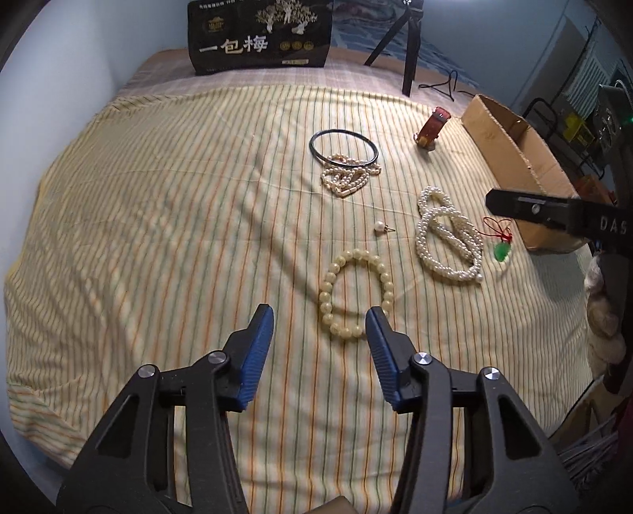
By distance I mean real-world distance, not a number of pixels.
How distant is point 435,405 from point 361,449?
0.380 feet

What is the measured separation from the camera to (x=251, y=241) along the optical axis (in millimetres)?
176

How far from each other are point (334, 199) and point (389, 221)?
51 millimetres

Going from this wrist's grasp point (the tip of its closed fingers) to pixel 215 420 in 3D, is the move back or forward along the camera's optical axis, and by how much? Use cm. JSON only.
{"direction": "back", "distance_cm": 8.2}

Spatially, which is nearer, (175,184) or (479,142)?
(175,184)

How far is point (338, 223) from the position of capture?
194 mm

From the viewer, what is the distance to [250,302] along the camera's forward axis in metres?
0.158

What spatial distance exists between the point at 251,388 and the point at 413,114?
1.210 feet

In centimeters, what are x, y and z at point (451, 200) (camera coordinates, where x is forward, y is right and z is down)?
(22.7, 14.2, -5.2)

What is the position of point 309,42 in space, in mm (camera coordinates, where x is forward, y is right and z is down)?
(299, -13, -346)

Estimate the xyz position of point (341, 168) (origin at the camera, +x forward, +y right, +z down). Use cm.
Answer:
(21.9, 2.2, -7.6)

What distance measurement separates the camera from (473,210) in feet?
0.744

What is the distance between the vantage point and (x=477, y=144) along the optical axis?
0.956 feet

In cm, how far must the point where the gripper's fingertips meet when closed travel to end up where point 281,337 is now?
3.8

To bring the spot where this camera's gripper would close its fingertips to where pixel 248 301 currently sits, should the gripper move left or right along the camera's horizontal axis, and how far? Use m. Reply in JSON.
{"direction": "left", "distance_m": 0.046}

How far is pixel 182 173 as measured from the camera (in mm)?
195

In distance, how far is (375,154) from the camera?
0.236 m

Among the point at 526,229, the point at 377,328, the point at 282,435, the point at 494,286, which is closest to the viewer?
the point at 377,328

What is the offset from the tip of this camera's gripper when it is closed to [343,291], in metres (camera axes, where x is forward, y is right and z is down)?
(0.040, 0.019, -0.005)

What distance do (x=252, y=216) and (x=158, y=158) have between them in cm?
13.2

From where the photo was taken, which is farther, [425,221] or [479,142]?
[479,142]

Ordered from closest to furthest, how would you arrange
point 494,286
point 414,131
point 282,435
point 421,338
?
point 282,435
point 421,338
point 494,286
point 414,131

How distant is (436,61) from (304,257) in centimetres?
92.2

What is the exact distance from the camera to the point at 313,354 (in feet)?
0.487

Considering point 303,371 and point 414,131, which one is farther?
point 414,131

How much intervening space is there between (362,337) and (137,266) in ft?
0.580

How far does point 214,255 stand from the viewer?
168 millimetres
